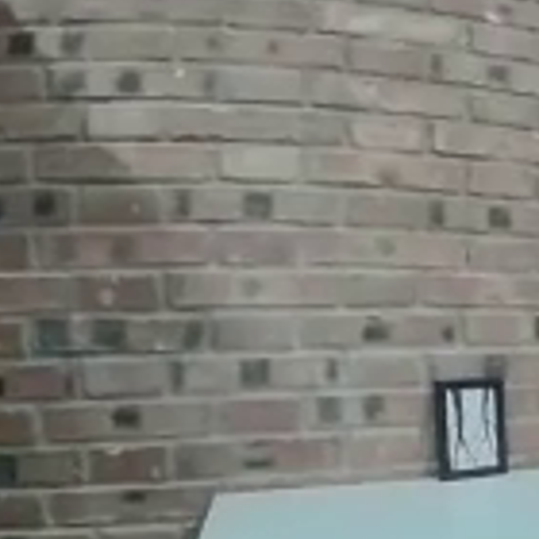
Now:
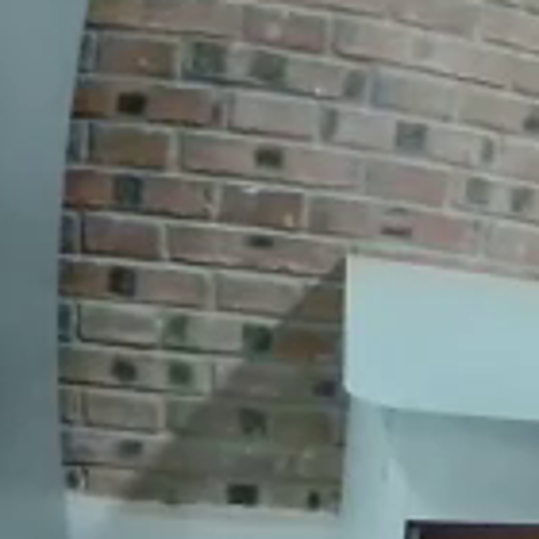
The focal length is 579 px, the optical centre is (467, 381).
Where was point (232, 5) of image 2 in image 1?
[66, 278]
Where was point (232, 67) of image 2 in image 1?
[76, 338]
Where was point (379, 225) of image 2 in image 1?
[242, 460]
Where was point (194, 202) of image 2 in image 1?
[65, 470]
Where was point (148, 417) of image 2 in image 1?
out of view
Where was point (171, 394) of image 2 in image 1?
out of view
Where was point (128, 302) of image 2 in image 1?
out of view
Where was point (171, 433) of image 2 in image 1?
out of view
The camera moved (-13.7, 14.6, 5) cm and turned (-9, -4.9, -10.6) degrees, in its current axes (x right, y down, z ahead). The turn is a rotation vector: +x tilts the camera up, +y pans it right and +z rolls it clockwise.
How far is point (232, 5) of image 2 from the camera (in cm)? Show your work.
In image 1: (66, 278)
Lens distortion: too large to triangulate
Depth by eye ≈ 64.6 cm
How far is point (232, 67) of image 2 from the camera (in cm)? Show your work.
In image 1: (76, 338)
Lens distortion: too large to triangulate
Depth by eye ≈ 67.0 cm
